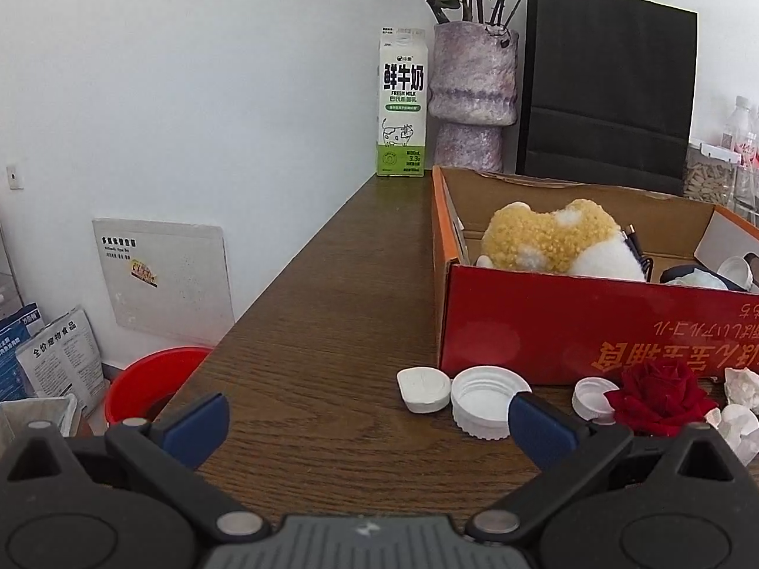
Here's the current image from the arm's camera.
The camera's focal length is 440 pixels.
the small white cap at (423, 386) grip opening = 26 mm
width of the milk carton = 69 mm
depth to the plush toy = 269 mm
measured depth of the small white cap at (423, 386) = 219 mm
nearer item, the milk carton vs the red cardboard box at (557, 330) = The red cardboard box
